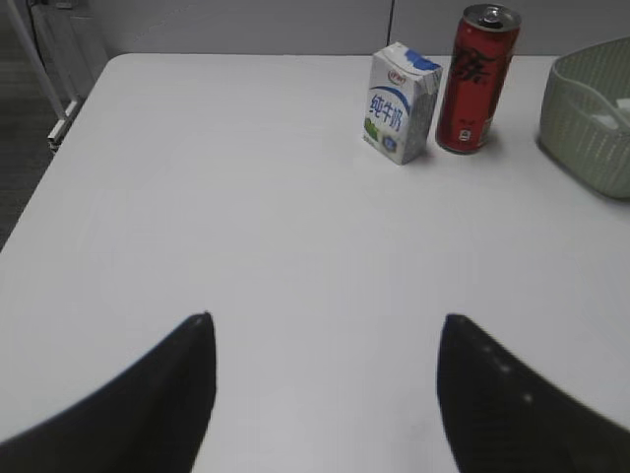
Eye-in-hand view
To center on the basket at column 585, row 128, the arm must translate right.
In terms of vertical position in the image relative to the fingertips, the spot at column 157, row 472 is further down.
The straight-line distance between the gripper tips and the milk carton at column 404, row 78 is 36.9cm.
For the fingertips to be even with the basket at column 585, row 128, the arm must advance 35.9cm.
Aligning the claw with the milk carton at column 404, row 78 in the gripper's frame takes 7.6cm to the right and 3.5cm up.
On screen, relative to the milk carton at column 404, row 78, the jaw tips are lower.
